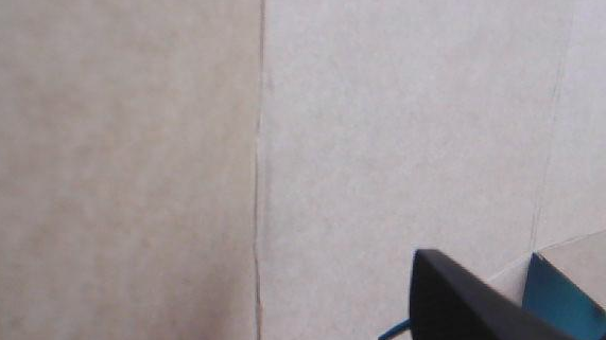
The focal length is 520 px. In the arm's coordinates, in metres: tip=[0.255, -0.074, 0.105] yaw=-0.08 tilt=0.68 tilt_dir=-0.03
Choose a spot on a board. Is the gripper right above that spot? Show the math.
Board: pixel (140, 140)
Spot straight below the gripper: (202, 248)
Gap right in the image ~ -0.015 m
Gap up in the image ~ 0.033 m
Image right, in the arm's axes = (cos(yaw), sin(yaw)) = (cos(-0.08), sin(-0.08)) = (0.997, -0.080)
Image up, in the arm's axes = (-sin(yaw), cos(yaw)) = (0.080, 0.997)
Move = gap right * image right + gap up * image up = -0.015 * (0.997, -0.080) + 0.033 * (0.080, 0.997) = (-0.012, 0.034) m
New position = tip + move = (0.255, -0.074) + (-0.012, 0.034) = (0.243, -0.040) m
Distance to move = sqrt((-0.012)**2 + 0.034**2) = 0.036 m
Lined up (within 0.02 m)? 0.036 >= 0.02, so no
